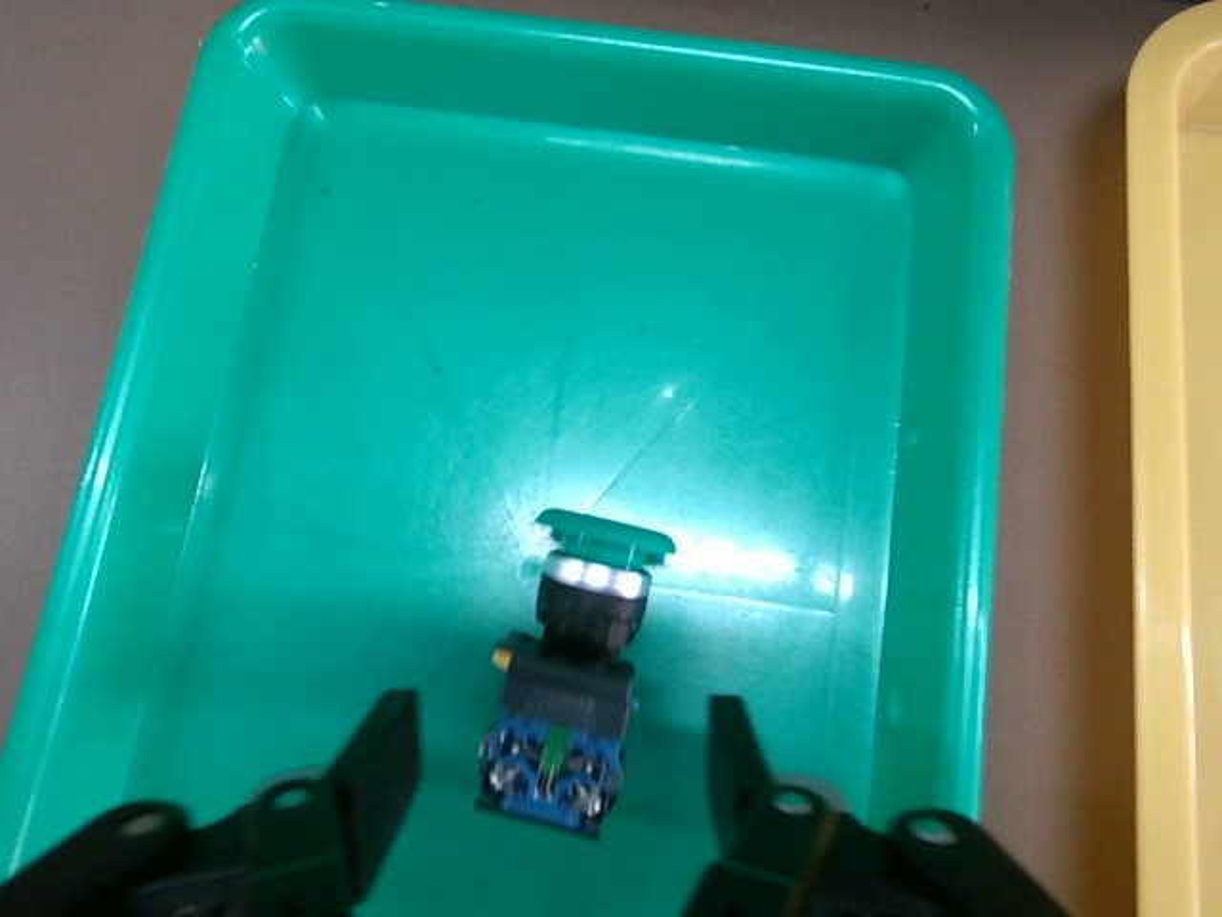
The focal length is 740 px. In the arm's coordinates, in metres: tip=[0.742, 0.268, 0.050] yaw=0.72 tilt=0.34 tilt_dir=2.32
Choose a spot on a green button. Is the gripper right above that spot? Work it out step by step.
Green button: at (583, 612)
Going straight down, the gripper lands at: (573, 718)
Offset right in the image: about 0.003 m
Offset up in the image: about 0.026 m
Image right, in the arm's axes = (cos(yaw), sin(yaw)) = (cos(0.72), sin(0.72)) = (0.752, 0.659)
Image up, in the arm's axes = (-sin(yaw), cos(yaw)) = (-0.659, 0.752)
Move = offset right * image right + offset up * image up = 0.003 * (0.752, 0.659) + 0.026 * (-0.659, 0.752) = (-0.015, 0.022) m
New position = tip + move = (0.742, 0.268) + (-0.015, 0.022) = (0.727, 0.290) m
Length of the move = sqrt((-0.015)^2 + 0.022^2) = 0.027 m
Lined up (within 0.02 m)? 0.027 >= 0.02, so no
